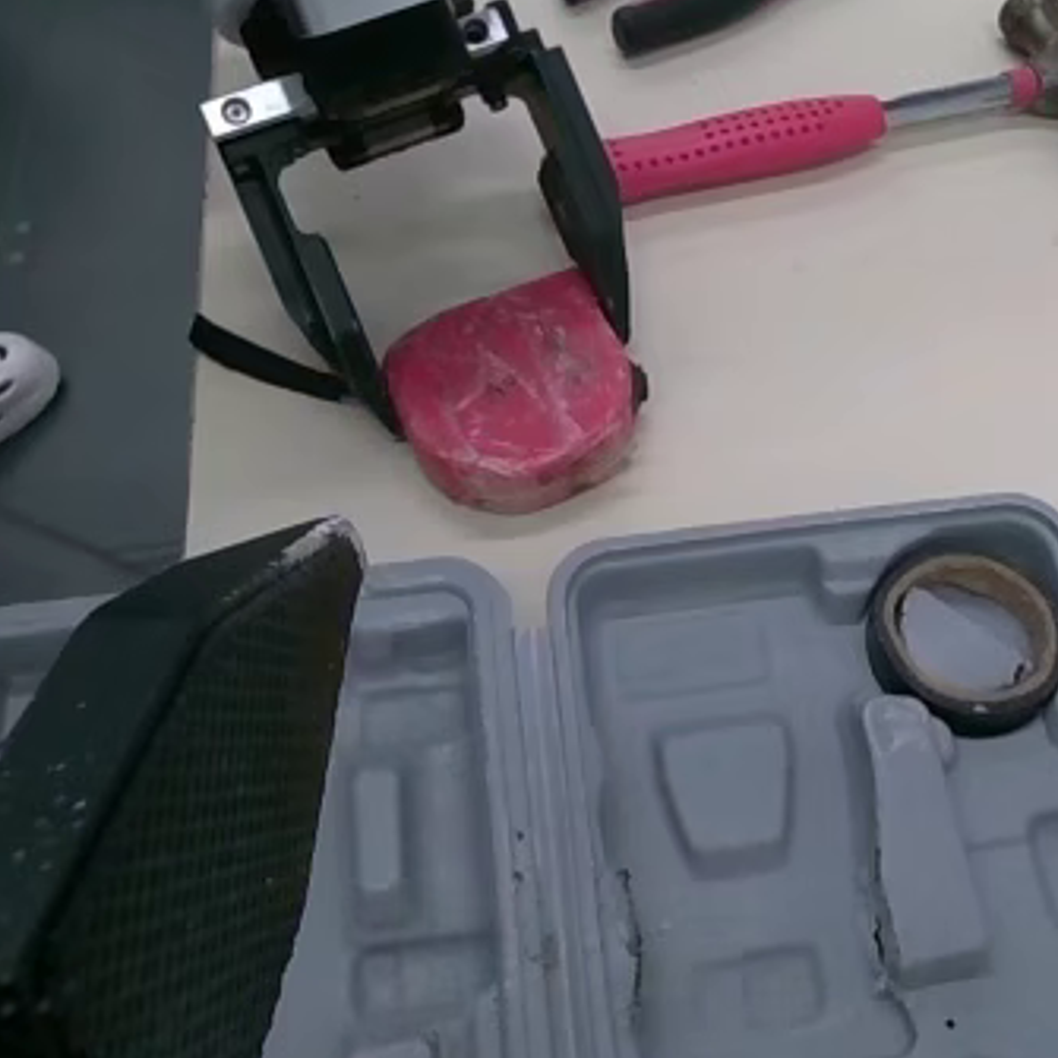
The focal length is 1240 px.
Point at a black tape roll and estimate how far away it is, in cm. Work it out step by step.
Location: (933, 566)
Edges: (880, 585), (1052, 690)
Span in pixels = √((1052 − 880)² + (690 − 585)²) = 202 px
True span ≈ 4.3 cm
Distance = focal length × true span ÷ span in pixels = 1240 × 4.3 ÷ 202 = 26.4 cm
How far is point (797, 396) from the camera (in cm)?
32.1
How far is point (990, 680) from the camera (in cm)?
26.9
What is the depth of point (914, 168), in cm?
36.7
